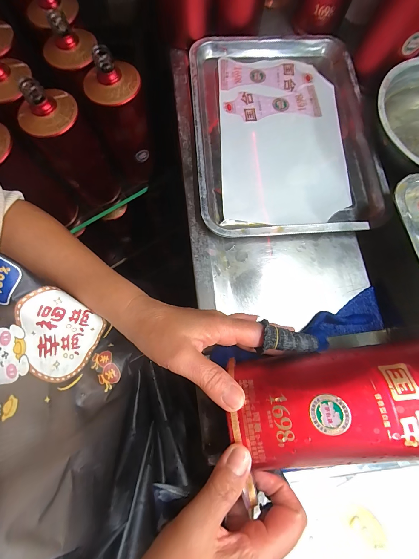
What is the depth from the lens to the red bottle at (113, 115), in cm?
41.0
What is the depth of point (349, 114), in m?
0.348
